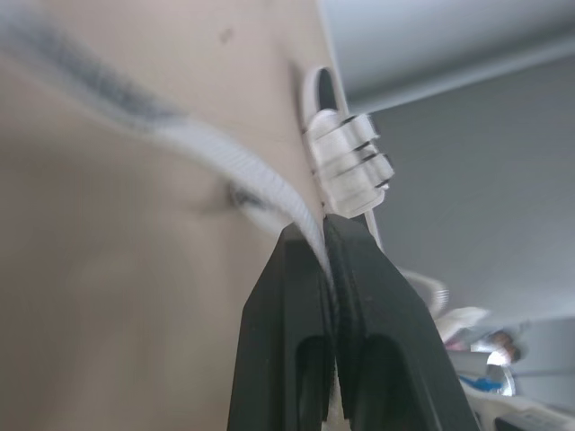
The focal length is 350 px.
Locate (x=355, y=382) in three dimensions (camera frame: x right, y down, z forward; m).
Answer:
(0.012, 0.031, 0.065)

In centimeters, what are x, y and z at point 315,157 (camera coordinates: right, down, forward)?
(2.6, -5.6, 34.0)

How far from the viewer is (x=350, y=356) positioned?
6.3 cm

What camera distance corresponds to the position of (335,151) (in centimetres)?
34.0

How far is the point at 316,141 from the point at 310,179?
0.036 m

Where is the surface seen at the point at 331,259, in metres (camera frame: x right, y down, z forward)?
(0.009, 0.009, 0.072)

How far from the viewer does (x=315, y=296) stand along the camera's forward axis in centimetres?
6.4

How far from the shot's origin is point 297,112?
343 mm

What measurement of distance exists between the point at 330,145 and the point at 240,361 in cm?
29.7

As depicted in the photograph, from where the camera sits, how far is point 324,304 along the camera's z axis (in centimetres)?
6.4

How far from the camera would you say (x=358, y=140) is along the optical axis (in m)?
0.343

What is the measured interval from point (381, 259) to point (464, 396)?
0.028 meters

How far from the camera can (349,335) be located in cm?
6.2

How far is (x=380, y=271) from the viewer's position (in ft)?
0.226

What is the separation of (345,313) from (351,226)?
22mm

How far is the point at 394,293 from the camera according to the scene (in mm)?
65
